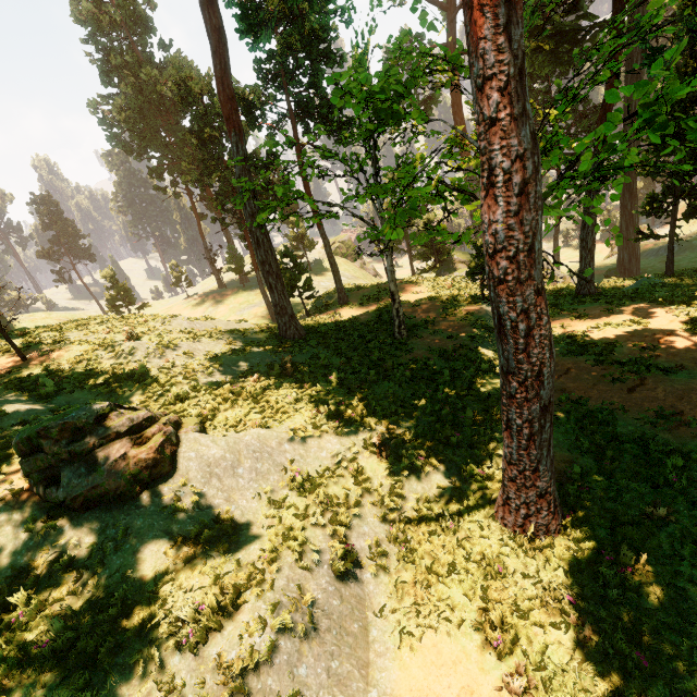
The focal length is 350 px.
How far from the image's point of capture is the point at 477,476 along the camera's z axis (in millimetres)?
8914

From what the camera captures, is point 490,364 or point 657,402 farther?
point 490,364

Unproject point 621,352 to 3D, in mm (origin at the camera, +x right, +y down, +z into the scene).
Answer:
(10348, 145, 13219)

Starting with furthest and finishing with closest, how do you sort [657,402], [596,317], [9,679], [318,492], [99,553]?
[596,317], [657,402], [318,492], [99,553], [9,679]

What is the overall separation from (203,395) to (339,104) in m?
9.93

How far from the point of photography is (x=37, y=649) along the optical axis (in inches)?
221

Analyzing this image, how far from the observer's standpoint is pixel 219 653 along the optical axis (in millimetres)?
5426

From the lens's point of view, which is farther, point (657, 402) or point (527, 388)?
point (657, 402)

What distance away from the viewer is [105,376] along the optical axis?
1236 cm

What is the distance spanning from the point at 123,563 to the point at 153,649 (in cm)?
171

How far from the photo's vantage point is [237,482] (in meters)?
8.39

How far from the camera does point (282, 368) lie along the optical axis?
14836mm

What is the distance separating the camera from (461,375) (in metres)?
13.3

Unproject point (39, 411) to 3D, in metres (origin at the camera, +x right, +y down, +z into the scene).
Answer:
(-9.02, 1.83, 10.18)

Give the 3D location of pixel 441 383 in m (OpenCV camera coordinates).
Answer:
(3.35, 1.27, 12.53)

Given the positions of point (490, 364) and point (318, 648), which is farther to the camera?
point (490, 364)

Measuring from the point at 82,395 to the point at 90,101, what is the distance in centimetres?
4522

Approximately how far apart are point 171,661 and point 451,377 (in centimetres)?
1088

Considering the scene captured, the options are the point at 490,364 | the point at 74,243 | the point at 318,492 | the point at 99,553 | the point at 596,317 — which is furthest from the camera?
the point at 74,243

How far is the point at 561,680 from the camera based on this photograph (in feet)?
17.7

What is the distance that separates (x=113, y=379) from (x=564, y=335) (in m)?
18.2

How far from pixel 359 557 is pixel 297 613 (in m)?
1.88

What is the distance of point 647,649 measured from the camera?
5.41 meters
